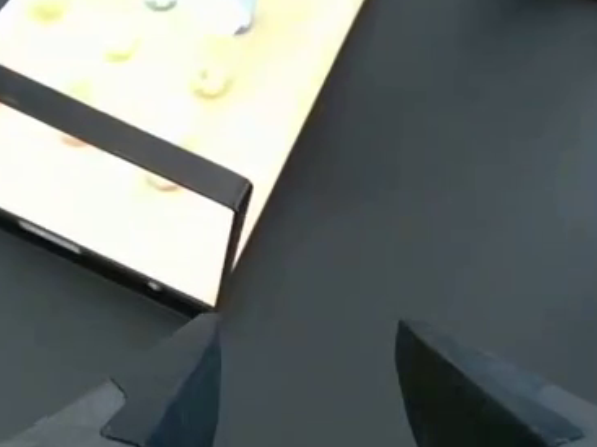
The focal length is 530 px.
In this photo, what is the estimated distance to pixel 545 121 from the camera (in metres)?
0.434

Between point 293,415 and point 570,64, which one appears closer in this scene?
point 293,415

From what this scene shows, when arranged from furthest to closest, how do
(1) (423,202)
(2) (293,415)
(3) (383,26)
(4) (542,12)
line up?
(4) (542,12) → (3) (383,26) → (1) (423,202) → (2) (293,415)

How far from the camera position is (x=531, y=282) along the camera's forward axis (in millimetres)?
372

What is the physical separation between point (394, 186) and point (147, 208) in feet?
0.588

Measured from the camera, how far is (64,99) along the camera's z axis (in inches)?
5.96

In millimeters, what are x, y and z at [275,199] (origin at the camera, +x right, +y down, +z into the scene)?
(-16, -16, 356)

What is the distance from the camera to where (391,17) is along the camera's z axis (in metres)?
0.444

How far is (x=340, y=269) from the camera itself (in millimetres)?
346

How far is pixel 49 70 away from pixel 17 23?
40mm

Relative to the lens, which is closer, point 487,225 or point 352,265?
point 352,265

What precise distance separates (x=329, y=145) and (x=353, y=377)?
0.535ft

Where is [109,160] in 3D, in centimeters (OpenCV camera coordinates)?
(-10.6, -3.5, 29.0)

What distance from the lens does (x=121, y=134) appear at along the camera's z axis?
0.152 metres

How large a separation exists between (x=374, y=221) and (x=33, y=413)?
24.1cm

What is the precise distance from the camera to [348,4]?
37.6cm

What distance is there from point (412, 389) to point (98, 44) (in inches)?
11.80

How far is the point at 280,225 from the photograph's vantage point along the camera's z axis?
349 millimetres

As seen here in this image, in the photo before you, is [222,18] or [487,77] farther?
[487,77]

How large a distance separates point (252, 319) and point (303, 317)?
0.032 m

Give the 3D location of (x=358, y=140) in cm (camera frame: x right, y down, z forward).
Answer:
(4.3, -5.9, 38.9)

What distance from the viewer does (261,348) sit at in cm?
31.3

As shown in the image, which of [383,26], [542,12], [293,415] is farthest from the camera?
[542,12]
